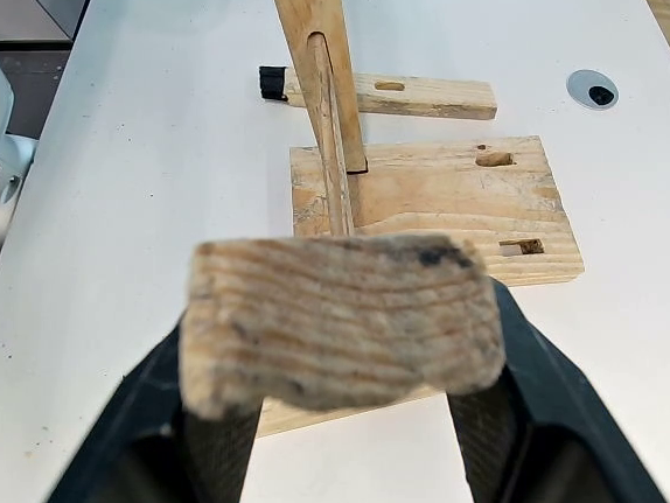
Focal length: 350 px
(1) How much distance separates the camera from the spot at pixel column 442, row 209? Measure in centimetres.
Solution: 29.4
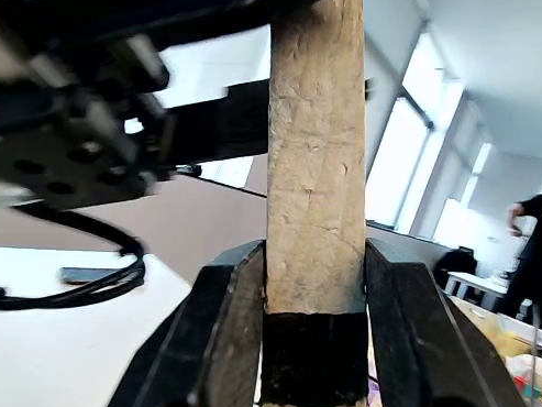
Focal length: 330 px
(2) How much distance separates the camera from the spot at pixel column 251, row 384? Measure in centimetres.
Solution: 7.4
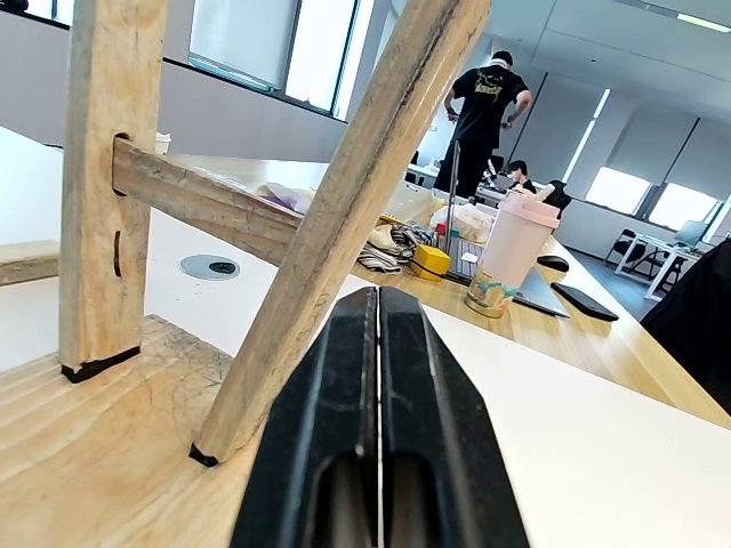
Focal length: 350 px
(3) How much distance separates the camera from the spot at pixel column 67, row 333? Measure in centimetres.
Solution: 18.7
